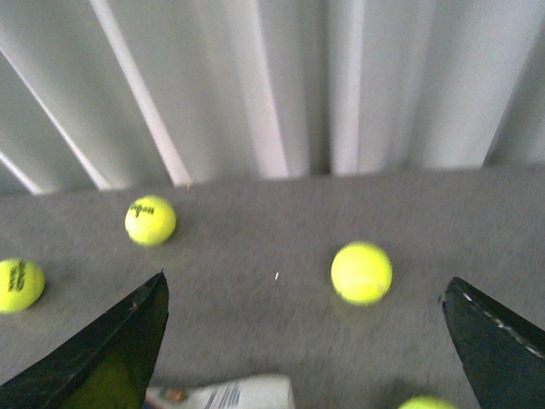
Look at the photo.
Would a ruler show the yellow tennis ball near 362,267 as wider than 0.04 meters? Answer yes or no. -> Yes.
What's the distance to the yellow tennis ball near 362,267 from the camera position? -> 36.3 centimeters from the camera.
